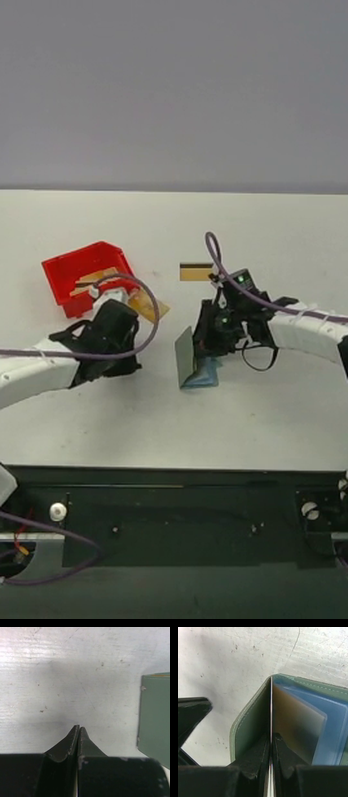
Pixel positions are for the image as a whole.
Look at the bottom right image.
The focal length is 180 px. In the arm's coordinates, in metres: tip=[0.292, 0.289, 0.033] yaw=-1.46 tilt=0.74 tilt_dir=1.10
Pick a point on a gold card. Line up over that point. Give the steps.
Gold card: pixel (295, 723)
Going straight down, the gripper lands at: (292, 720)
Error right in the image: about 0.014 m
Error up in the image: about 0.011 m
Image right, in the arm's axes = (cos(yaw), sin(yaw)) = (cos(-1.46), sin(-1.46)) = (0.111, -0.994)
Image up, in the arm's axes = (-sin(yaw), cos(yaw)) = (0.994, 0.111)
Move = error right * image right + error up * image up = 0.014 * (0.111, -0.994) + 0.011 * (0.994, 0.111) = (0.012, -0.013) m
Target = tip + move = (0.292, 0.289) + (0.012, -0.013) = (0.304, 0.276) m
Length of the move = sqrt(0.012^2 + (-0.013)^2) = 0.018 m
Already lined up (within 0.02 m)? 0.018 < 0.02, so yes
